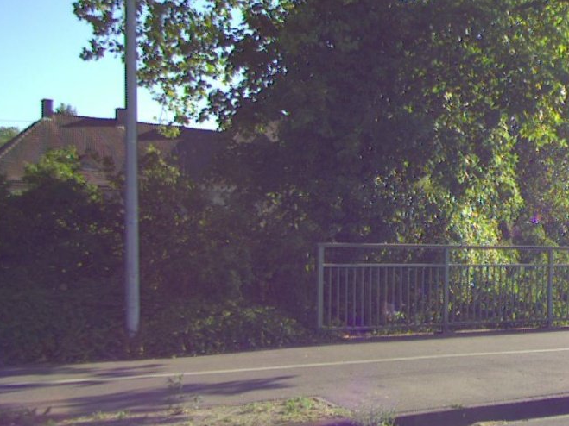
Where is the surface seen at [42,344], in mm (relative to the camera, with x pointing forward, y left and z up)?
(10469, 2695, -1465)

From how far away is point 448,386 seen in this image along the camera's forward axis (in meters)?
8.28

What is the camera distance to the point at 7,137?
60.4 meters

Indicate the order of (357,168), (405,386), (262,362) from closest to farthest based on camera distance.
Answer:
1. (405,386)
2. (262,362)
3. (357,168)

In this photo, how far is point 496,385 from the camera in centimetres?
834

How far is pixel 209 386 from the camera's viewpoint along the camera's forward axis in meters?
8.51

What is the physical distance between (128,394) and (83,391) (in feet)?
1.40

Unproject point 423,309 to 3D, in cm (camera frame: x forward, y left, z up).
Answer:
(1310, -216, -143)

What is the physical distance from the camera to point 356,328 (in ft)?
41.1

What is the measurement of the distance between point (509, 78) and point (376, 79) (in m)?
2.11

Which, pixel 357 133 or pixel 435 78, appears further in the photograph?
pixel 435 78

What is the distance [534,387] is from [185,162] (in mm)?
8608

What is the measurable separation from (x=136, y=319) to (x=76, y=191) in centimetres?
235

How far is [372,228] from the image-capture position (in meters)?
14.7

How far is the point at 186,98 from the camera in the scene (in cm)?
1638

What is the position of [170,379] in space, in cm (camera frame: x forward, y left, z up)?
(891, 110, -162)

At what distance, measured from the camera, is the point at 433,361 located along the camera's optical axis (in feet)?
32.0

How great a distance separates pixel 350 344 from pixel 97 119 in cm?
5205

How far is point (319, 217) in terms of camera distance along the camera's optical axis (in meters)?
12.9

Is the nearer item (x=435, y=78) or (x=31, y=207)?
(x=31, y=207)

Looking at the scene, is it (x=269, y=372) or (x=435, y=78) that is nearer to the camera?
(x=269, y=372)

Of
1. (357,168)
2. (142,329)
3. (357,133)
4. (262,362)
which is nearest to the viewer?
(262,362)

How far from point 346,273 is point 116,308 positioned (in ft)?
10.6
